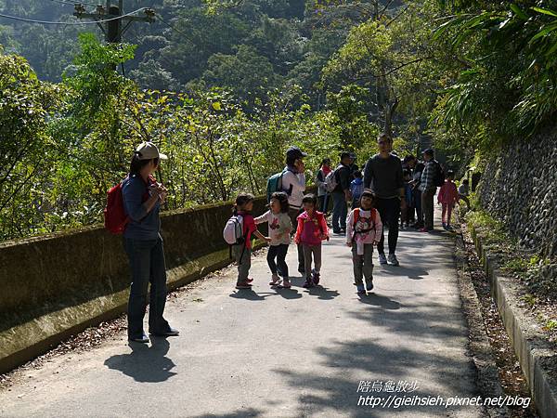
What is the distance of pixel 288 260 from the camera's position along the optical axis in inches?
488

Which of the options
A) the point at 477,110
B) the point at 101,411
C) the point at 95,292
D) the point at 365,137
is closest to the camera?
the point at 101,411

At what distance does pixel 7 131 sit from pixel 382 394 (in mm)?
6931

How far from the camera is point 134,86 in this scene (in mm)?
13555

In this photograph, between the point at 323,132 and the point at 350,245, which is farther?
the point at 323,132

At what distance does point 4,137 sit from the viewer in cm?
1022

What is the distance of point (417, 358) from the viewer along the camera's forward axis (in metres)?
6.25

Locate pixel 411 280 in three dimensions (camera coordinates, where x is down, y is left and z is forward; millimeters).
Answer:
(945, -1750, 10234)

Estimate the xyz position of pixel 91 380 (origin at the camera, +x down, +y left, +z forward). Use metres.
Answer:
(1.24, 1.36, 5.65)

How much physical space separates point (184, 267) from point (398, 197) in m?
3.39

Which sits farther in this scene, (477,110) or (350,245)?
(477,110)

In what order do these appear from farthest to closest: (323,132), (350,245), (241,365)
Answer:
(323,132) → (350,245) → (241,365)

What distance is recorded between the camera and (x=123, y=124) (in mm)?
13930

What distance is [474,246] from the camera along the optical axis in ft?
47.3

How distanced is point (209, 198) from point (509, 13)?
11292 millimetres

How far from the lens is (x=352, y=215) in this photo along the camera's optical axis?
9.40 metres

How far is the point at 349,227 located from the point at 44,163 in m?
5.09

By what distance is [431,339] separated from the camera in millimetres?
6926

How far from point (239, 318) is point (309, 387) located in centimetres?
247

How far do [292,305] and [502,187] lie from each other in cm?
848

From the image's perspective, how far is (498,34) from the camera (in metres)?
5.74

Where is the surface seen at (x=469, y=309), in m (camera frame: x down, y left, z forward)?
(1.09, -2.07, 8.46)
